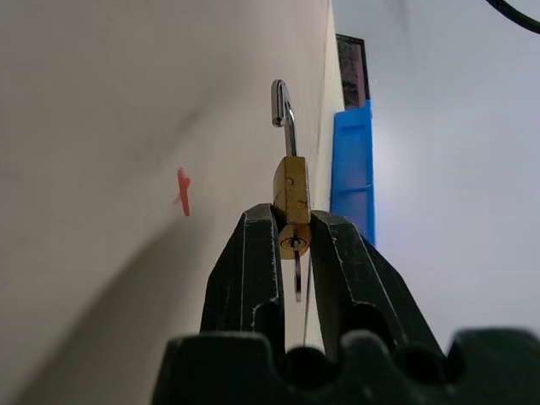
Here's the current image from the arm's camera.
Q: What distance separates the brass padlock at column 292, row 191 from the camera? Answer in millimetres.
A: 99
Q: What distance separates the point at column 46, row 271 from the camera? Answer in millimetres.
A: 66
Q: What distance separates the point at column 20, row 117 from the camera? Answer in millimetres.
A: 63
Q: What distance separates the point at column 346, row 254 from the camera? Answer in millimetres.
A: 73
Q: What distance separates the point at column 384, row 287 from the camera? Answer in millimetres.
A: 66
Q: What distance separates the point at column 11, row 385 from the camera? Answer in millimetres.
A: 60
